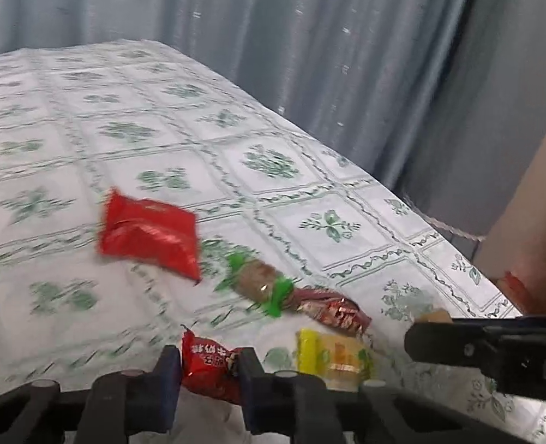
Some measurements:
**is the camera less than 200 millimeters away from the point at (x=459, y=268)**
no

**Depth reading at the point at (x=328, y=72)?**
From the viewpoint of this photo, the point at (x=328, y=72) is 1132 millimeters away.

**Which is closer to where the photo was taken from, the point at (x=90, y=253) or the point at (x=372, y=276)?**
Of the point at (x=90, y=253) and the point at (x=372, y=276), the shallower in depth is the point at (x=90, y=253).

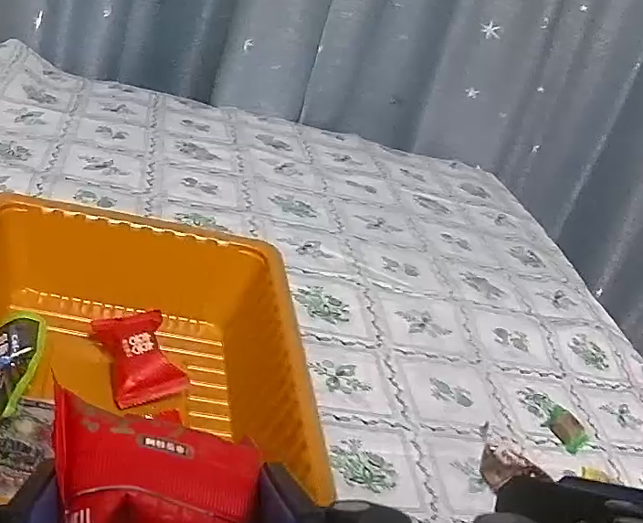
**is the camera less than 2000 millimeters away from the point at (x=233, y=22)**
yes

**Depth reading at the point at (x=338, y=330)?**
From the viewpoint of this photo, the point at (x=338, y=330) is 566 millimeters away.

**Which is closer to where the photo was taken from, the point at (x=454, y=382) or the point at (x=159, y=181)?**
Of the point at (x=454, y=382) and the point at (x=159, y=181), the shallower in depth is the point at (x=454, y=382).

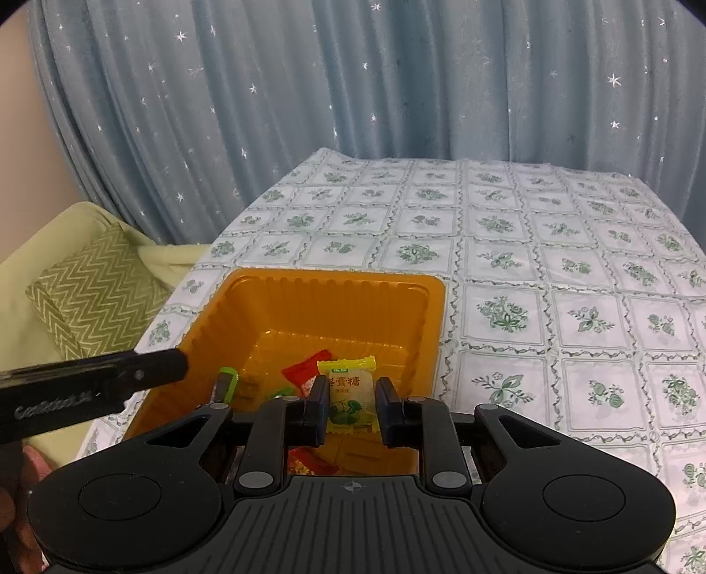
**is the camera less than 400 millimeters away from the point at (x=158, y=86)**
no

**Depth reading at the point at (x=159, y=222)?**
From the viewpoint of this photo, the point at (x=159, y=222) is 1089 millimeters away.

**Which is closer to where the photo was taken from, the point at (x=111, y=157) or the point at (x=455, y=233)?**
Of the point at (x=111, y=157) and the point at (x=455, y=233), the shallower in depth is the point at (x=455, y=233).

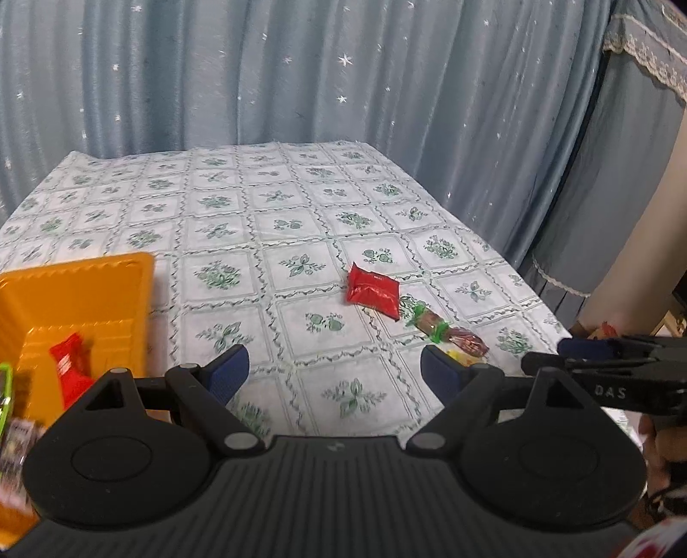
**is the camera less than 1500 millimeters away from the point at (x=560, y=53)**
yes

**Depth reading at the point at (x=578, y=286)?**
From the viewpoint of this photo, the point at (x=578, y=286) is 1101 millimeters away.

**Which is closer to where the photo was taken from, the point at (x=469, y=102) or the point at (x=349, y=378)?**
Of the point at (x=469, y=102) and the point at (x=349, y=378), the shallower in depth is the point at (x=349, y=378).

